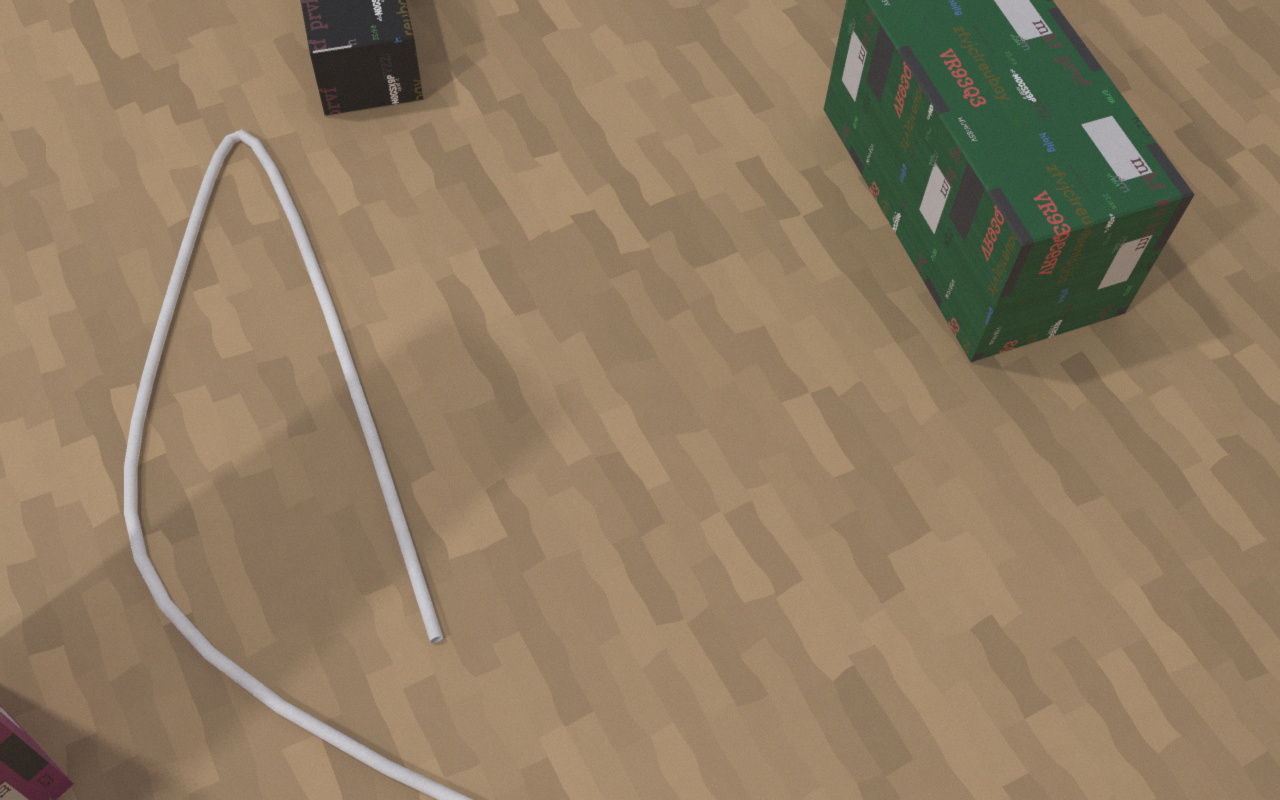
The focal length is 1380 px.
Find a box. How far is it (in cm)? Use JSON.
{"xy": [1002, 163], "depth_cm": 48.4}
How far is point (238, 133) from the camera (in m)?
0.572
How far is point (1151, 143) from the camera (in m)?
0.491
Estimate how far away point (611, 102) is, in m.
0.594
